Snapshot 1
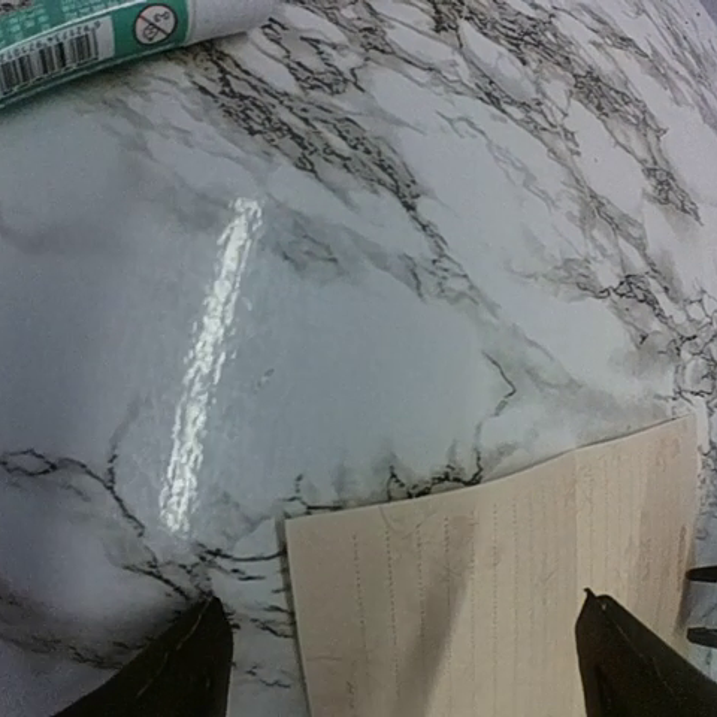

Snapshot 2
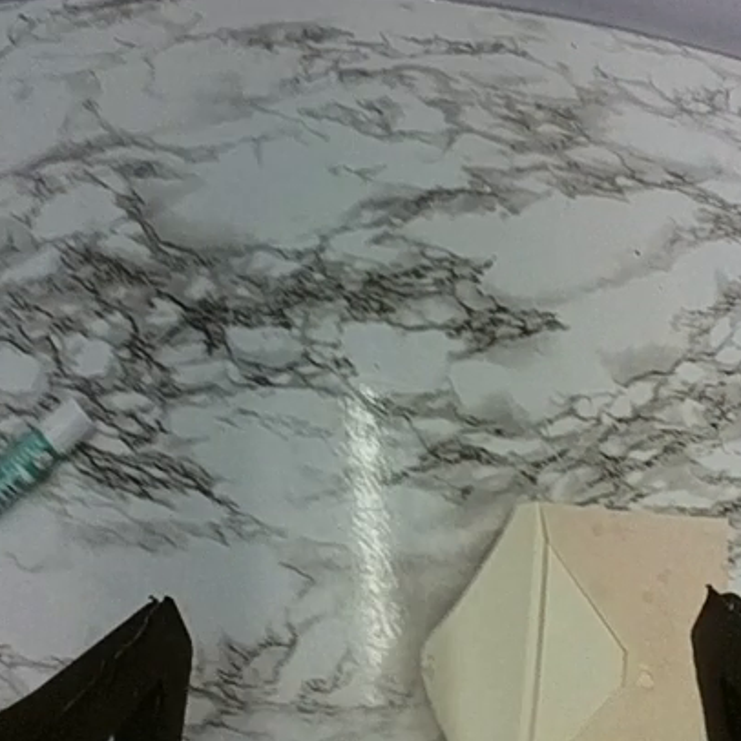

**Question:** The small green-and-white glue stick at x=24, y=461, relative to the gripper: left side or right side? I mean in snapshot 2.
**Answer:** Left.

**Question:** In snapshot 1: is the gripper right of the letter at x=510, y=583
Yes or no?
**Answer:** No.

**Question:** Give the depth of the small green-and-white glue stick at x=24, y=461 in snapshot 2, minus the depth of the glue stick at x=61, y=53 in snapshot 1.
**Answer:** 0.159 m.

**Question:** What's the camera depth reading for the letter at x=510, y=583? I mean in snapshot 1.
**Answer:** 0.143 m.

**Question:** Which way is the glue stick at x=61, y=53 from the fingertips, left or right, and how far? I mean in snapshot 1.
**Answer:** 0.067 m left.

